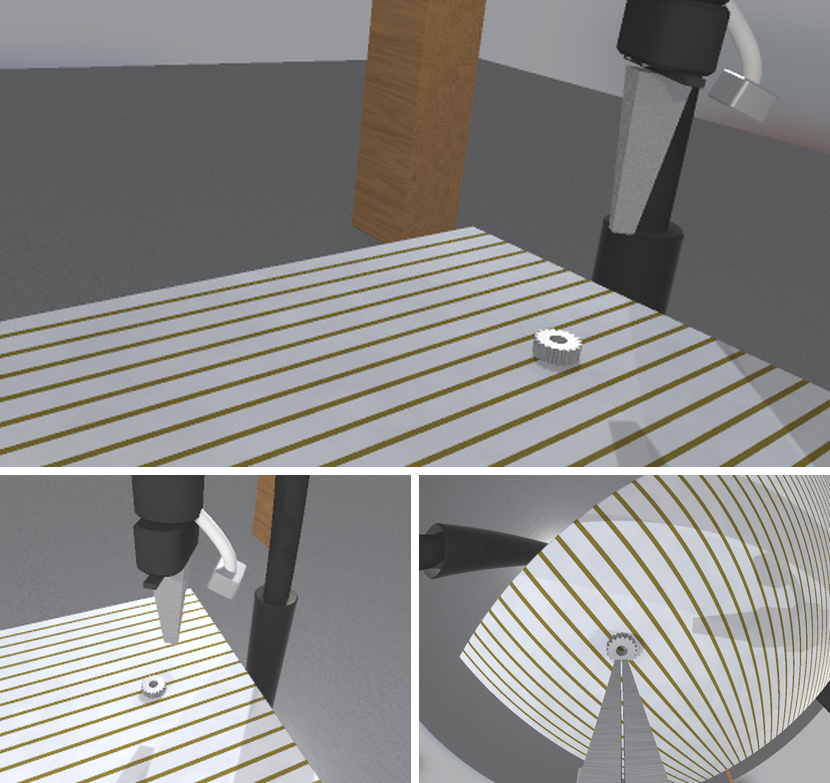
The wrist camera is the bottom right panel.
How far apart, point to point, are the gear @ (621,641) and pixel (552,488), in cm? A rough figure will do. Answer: 95 centimeters or so.
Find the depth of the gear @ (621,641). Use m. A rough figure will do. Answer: Its depth is about 0.21 meters.
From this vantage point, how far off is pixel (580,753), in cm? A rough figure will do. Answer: Maybe 32 centimeters.
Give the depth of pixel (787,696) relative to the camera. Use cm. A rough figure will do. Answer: 31 centimeters from the camera.
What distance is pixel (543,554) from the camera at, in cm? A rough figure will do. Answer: 18 centimeters.
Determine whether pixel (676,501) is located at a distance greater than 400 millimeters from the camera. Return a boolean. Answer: False
